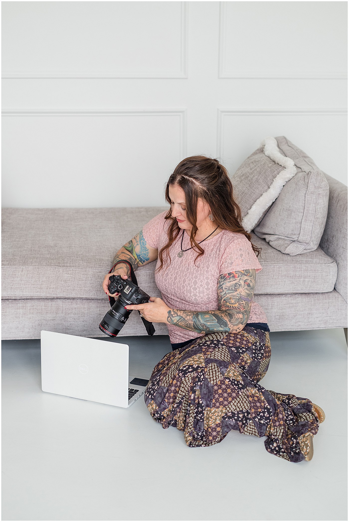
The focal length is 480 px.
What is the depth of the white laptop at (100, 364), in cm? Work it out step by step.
Endpoints: (41, 359), (148, 380)
Real size ≈ 39.6 cm
Size in the image = √((148 − 41)² + (380 − 359)²) = 109 px
Distance from the camera = focal length × real size ÷ size in the image = 480 × 39.6 ÷ 109 = 174.4 cm
